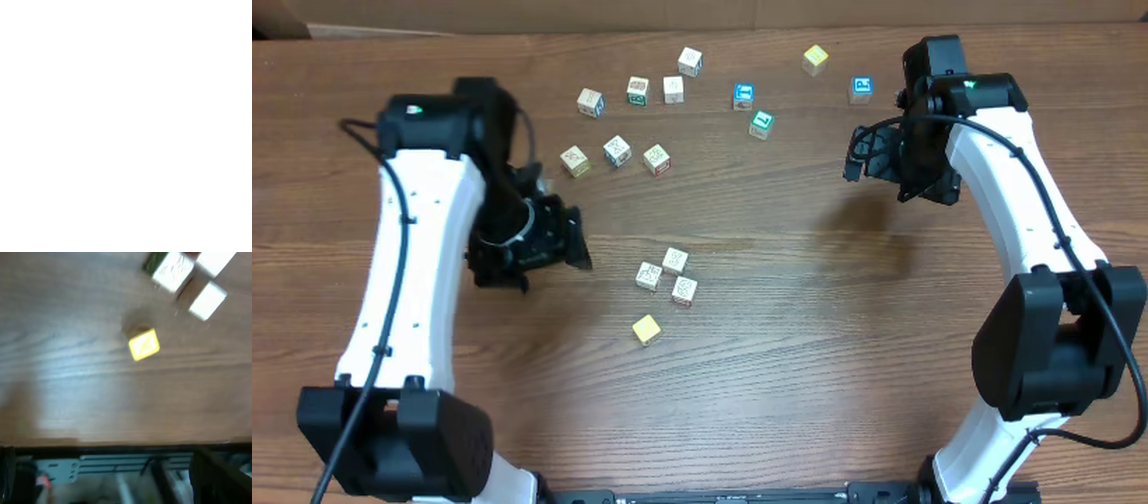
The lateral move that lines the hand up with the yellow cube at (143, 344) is 5.6 centimeters to the right.
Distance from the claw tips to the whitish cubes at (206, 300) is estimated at 21.7 centimeters.
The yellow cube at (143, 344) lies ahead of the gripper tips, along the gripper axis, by 17.5 centimeters.
